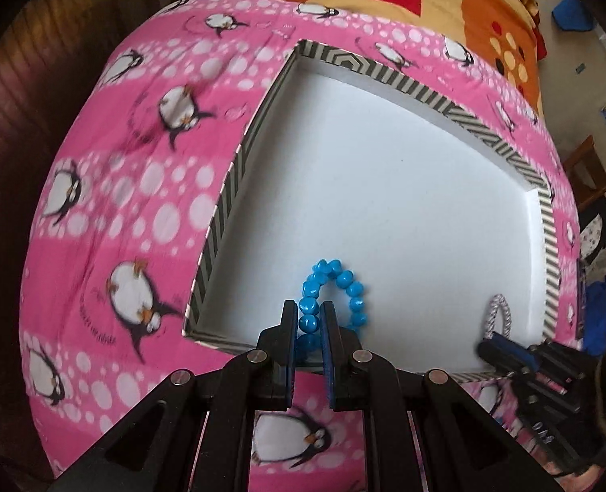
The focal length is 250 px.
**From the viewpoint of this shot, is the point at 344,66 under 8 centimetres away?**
No

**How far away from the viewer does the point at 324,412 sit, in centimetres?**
Depth: 12.7 centimetres.

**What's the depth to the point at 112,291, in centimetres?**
Close to 11.6 centimetres.

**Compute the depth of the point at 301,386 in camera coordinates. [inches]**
5.1 inches or so.

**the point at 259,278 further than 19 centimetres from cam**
No

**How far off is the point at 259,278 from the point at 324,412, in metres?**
Estimated: 0.093 metres.

